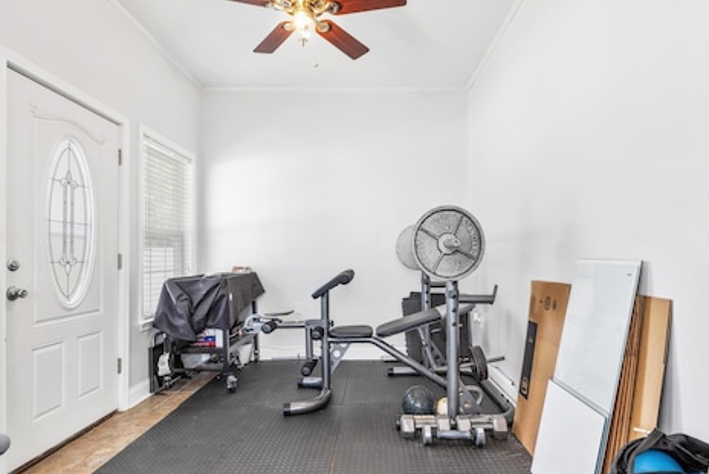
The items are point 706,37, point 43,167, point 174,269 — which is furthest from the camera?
point 174,269

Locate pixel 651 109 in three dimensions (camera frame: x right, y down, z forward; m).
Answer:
(1.18, -0.50, 1.50)

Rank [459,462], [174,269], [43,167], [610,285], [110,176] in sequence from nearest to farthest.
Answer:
[610,285]
[459,462]
[43,167]
[110,176]
[174,269]

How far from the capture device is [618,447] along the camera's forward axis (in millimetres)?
1414

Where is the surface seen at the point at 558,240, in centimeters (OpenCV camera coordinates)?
(120, 2, 223)

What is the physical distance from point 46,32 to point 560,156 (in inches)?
117

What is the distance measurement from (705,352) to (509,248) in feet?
6.10

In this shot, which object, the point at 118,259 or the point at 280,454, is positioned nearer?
the point at 280,454

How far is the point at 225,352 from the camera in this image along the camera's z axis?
335 cm

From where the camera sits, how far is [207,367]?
11.2ft

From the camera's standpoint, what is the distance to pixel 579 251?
1.98m

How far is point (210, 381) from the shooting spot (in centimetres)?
364

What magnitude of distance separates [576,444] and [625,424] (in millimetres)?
274

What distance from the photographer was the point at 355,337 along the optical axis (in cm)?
281

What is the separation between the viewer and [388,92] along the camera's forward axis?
4.28 metres

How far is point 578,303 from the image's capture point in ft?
6.05

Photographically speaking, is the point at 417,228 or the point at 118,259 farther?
the point at 118,259

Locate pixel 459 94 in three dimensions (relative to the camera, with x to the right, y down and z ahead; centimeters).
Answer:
(113, -150, 423)

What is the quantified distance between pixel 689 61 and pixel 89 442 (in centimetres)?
354

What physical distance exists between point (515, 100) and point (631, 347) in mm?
2047

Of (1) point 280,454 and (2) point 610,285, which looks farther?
(1) point 280,454

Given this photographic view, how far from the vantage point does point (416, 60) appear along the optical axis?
3.64 m

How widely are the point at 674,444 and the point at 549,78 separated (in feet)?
6.82
